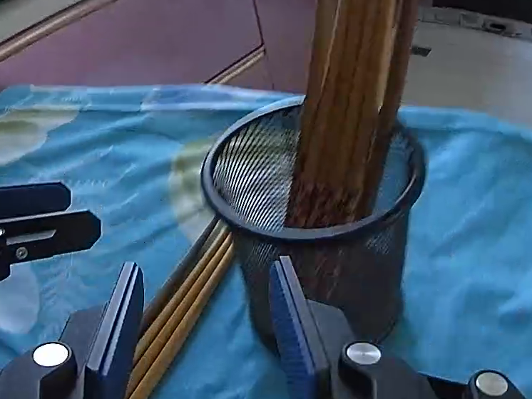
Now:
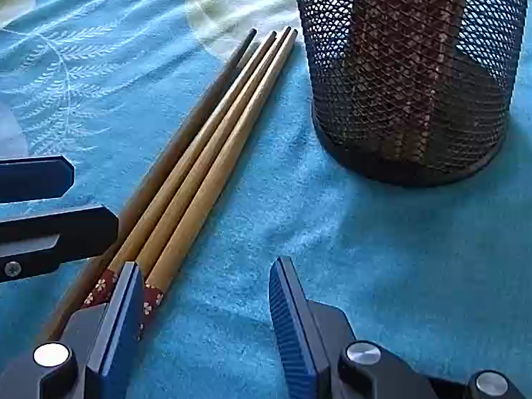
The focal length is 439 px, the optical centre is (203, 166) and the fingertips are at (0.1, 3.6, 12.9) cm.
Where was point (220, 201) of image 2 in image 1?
[175, 361]
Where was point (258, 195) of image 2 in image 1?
[201, 359]
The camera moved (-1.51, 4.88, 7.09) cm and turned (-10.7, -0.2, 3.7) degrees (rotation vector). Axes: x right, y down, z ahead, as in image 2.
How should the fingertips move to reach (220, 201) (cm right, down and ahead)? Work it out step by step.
Match in image 1: (175, 361)
Lens distortion: too large to triangulate
Depth ≈ 16.3 cm
Right of the camera = (x − centre x) × depth / focal length = (220 − 203) × 16.3 / 439 = 0.6 cm
Down from the camera = (y − centre y) × depth / focal length = (201 − 166) × 16.3 / 439 = 1.3 cm
Offset = (right, down, depth) − fingertips = (0.6, 1.3, 16.3) − (0.1, 3.6, 12.9) = (0.5, -2.3, 3.4) cm
Is that point where the fingertips would close? no
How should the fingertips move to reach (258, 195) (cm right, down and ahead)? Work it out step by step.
Match in image 1: (201, 359)
Lens distortion: too large to triangulate
Depth ≈ 15.9 cm
Right of the camera = (x − centre x) × depth / focal length = (258 − 203) × 15.9 / 439 = 2.0 cm
Down from the camera = (y − centre y) × depth / focal length = (195 − 166) × 15.9 / 439 = 1.1 cm
Offset = (right, down, depth) − fingertips = (2.0, 1.1, 15.9) − (0.1, 3.6, 12.9) = (1.9, -2.5, 3.0) cm
Is that point where the fingertips would close? no
